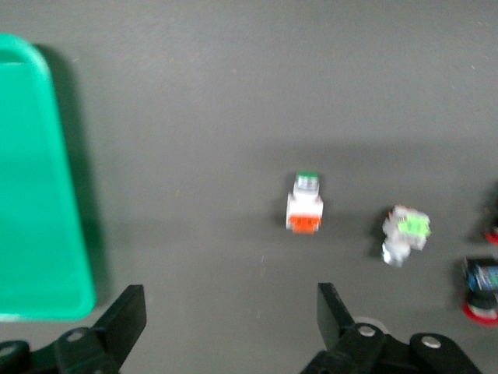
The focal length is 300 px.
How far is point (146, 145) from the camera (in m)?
0.341
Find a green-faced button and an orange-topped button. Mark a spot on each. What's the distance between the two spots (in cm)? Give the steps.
Green-faced button: pixel (405, 229), depth ≈ 33.2 cm
Orange-topped button: pixel (305, 207), depth ≈ 32.9 cm
Gap across the image ≈ 11.4 cm
Depth gap = 33.2 - 32.9 = 0.3 cm
Distance = √(gap across the image² + depth gap²) = √(11.4² + 0.3²) = 11.4 cm
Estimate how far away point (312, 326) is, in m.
0.414
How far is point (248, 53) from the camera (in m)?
0.308
